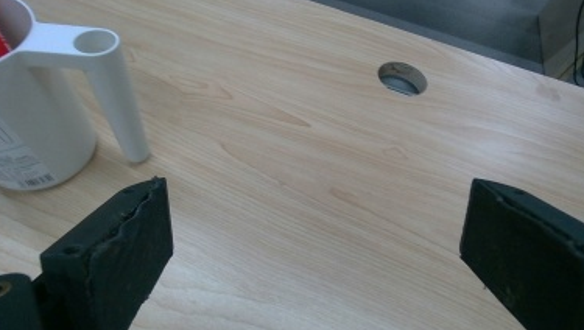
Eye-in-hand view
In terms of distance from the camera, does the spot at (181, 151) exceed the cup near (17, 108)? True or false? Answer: true
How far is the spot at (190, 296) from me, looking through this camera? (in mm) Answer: About 196 mm from the camera.
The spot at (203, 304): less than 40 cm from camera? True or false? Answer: true
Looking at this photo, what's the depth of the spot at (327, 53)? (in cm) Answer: The spot at (327, 53) sits about 34.5 cm away.
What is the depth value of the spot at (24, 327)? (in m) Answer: That's 0.050 m.
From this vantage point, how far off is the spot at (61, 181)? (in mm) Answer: I'd say 219 mm.
